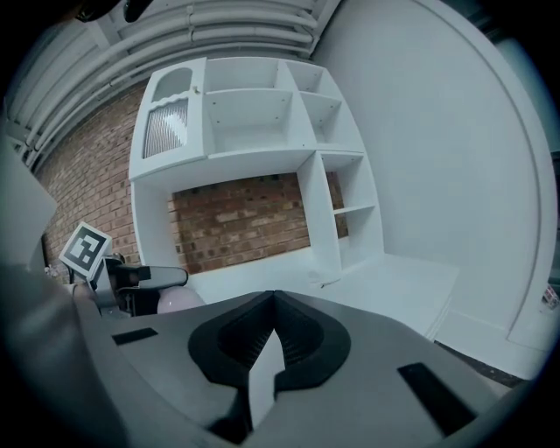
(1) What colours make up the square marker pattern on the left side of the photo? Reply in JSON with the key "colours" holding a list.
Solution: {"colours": ["black", "white"]}
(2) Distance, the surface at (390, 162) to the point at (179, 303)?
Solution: 822 mm
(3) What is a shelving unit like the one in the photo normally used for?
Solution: It is normally used for storing and displaying things.
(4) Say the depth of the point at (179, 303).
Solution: 136 mm
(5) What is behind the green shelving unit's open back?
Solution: The shelving unit is white, not green, and a brick wall shows through its open back.
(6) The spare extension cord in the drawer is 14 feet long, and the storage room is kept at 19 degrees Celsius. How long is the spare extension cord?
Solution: The spare extension cord is 14 feet long.
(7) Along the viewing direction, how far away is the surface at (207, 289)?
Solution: 555 mm
